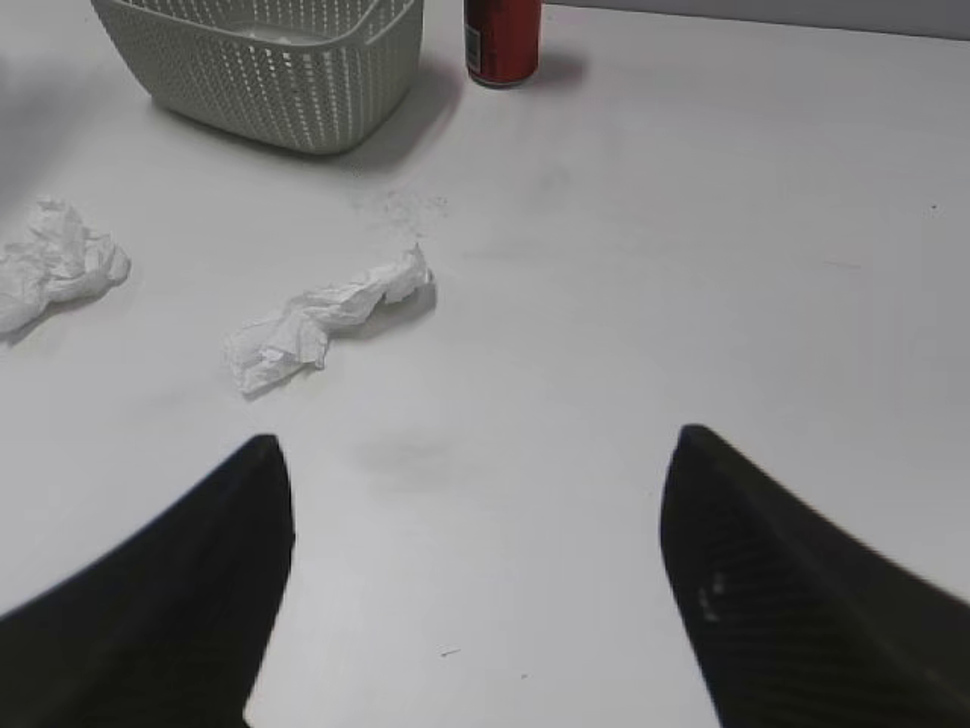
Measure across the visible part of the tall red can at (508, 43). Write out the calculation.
Physical size ≈ 5.2 cm
Edge pixels: (466, 43), (538, 43)
Size in pixels = 538 − 466 = 72 px
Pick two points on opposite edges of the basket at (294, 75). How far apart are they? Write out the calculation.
Physical size ≈ 19.1 cm
Edge pixels: (135, 77), (414, 77)
Size in pixels = 414 − 135 = 279 px
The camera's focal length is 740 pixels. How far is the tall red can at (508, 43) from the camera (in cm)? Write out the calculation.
Distance = focal length × physical size / size in pixels = 740 × 5.2 / 72 = 53.4 cm
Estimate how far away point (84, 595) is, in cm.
7.5
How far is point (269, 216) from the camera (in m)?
0.469
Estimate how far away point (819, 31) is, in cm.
59.7
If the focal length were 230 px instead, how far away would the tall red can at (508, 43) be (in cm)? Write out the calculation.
Distance = focal length × physical size / size in pixels = 230 × 5.2 / 72 = 16.6 cm
